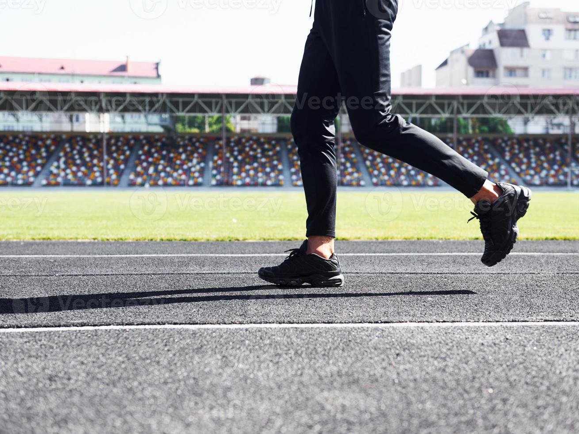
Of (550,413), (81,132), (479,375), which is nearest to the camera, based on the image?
(550,413)

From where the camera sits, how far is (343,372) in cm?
131

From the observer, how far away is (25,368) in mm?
1342

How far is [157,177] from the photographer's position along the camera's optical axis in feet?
108

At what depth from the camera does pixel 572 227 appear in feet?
25.3

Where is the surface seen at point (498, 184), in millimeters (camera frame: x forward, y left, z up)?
(2393, -918, 141)

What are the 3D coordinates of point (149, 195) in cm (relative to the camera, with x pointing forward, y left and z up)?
(2225, 566, 89)

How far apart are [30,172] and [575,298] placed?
3491 centimetres

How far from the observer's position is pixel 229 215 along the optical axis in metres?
10.9

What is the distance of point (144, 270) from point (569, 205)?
49.1ft

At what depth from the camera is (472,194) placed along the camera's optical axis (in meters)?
2.34

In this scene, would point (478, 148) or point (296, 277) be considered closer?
point (296, 277)

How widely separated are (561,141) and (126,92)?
29.3 metres

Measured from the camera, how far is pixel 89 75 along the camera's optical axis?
76106mm

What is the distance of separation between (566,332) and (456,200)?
1736 cm

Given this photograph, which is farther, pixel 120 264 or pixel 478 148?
pixel 478 148

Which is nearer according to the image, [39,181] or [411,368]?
[411,368]

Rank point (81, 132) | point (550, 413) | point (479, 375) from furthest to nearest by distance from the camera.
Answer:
point (81, 132), point (479, 375), point (550, 413)

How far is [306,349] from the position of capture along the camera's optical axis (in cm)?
149

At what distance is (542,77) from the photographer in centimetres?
6245

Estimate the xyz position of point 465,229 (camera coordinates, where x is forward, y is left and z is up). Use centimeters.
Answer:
(747, -242, -17)

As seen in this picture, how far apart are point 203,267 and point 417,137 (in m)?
1.60

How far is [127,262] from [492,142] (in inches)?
1502
